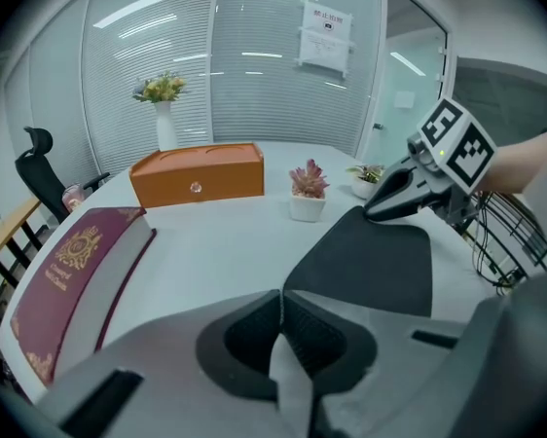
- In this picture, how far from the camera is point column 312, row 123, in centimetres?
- 88.3 cm
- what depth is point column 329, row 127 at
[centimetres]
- 90.6 cm
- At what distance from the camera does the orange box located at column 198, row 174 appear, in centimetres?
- 22.8 cm
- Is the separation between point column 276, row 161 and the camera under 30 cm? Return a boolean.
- false
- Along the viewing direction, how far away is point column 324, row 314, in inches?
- 2.8 in
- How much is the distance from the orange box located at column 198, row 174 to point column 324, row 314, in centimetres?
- 25.5 cm
